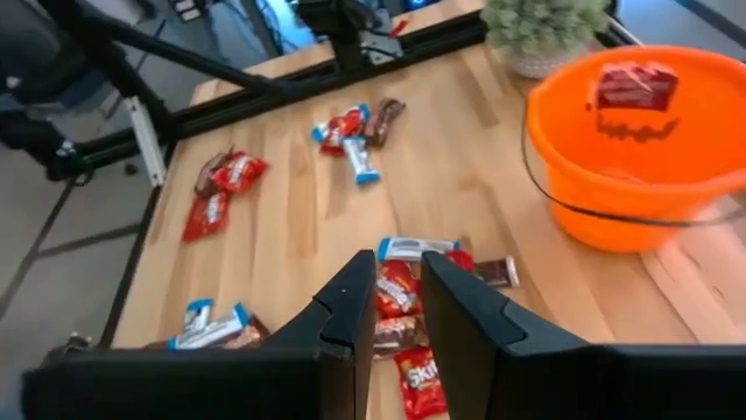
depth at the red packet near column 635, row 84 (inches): 14
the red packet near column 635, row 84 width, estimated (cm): 4
